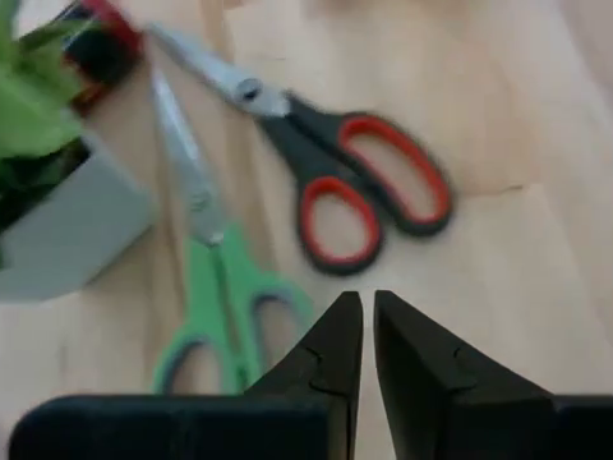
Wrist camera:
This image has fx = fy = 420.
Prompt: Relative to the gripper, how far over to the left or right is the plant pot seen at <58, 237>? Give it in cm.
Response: 10.7 cm to the left

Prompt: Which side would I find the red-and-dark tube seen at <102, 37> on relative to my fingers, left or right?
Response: left

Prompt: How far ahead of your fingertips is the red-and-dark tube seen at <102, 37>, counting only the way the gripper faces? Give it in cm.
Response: 12.0 cm

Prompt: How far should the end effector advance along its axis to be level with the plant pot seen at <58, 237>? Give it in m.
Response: 0.040 m

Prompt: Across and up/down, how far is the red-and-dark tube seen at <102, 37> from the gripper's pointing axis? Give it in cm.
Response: 12.0 cm to the left, then 7.7 cm up

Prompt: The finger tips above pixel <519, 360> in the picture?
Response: yes

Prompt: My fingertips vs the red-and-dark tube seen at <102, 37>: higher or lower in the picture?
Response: lower

